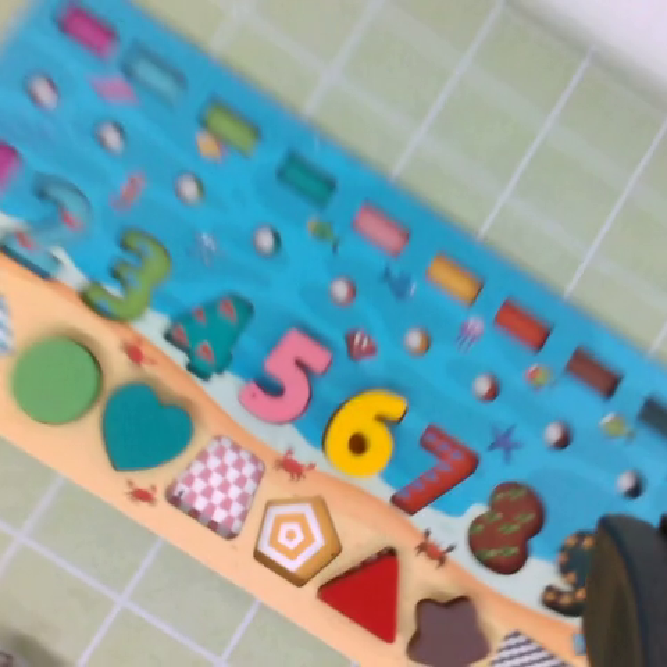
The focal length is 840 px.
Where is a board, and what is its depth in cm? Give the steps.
Pixel: (278, 323)
Edges: (201, 559), (435, 212)
Span in the image = sqrt((435 - 201)^2 + (559 - 212)^2) = 419 px
Actual span ≈ 18.9 cm
Depth = focal length * actual span / span in the image = 840 * 18.9 / 419 = 37.9 cm
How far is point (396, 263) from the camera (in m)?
0.386
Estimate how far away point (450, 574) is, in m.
0.376
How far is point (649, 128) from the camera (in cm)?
43.0
